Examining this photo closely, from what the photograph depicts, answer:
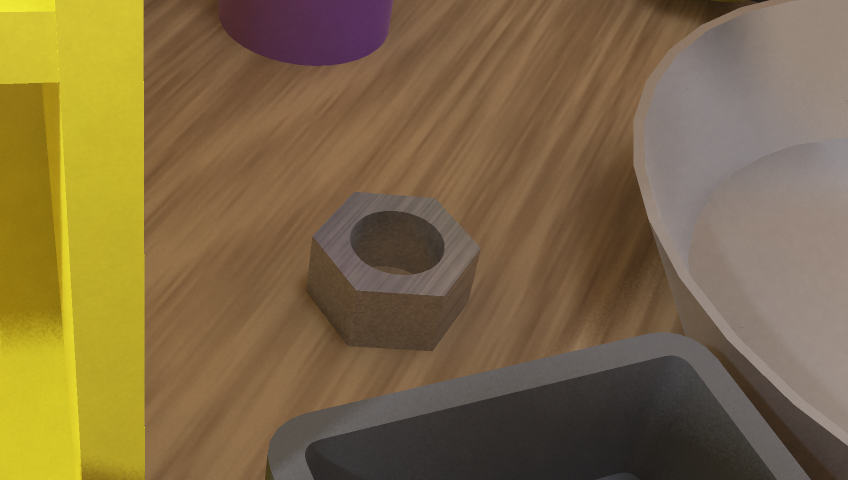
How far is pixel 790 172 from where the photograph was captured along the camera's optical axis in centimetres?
40.4

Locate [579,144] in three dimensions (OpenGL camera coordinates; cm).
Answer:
(5.1, 3.1, -40.5)

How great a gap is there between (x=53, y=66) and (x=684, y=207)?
25.2 cm

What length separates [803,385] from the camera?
1.086ft

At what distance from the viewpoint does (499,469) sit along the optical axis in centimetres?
27.7

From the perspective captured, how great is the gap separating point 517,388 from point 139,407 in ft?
0.313

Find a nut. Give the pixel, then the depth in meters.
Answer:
(384,297), 0.312 meters

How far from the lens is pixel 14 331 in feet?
0.977

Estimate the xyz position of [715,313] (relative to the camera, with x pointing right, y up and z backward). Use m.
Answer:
(0.067, -0.017, -0.286)

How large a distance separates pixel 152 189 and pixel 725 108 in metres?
0.178

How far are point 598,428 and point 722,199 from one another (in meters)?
0.130

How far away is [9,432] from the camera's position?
0.904 ft

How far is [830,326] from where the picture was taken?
350 mm

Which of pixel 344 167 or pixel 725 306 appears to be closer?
pixel 725 306

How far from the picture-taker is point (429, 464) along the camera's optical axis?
0.867 feet

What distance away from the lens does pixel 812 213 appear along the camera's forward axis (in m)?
0.389

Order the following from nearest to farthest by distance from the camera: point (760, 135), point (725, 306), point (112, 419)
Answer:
point (112, 419) < point (725, 306) < point (760, 135)
